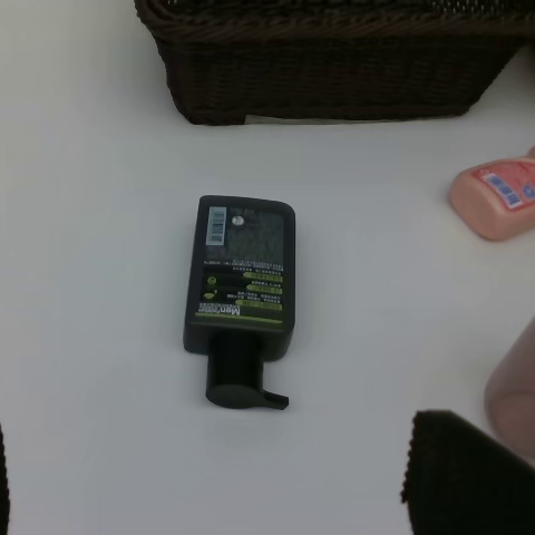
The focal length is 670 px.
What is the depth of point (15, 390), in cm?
39.4
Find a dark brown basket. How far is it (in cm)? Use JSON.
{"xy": [329, 66], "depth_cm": 47.2}
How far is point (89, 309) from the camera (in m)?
0.428
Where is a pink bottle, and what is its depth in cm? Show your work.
Pixel: (499, 198)
Opposite edges: (492, 161), (503, 240)
Size in pixels = √((503 − 492)² + (240 − 161)²) = 80 px
Actual size ≈ 5.5 cm
Depth = focal length × actual size / size in pixels = 670 × 5.5 / 80 = 46.1 cm
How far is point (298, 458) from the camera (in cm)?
37.6
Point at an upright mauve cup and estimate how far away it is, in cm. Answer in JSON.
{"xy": [517, 385], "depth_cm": 35.8}
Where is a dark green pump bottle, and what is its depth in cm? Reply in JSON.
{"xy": [241, 291], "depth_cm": 39.8}
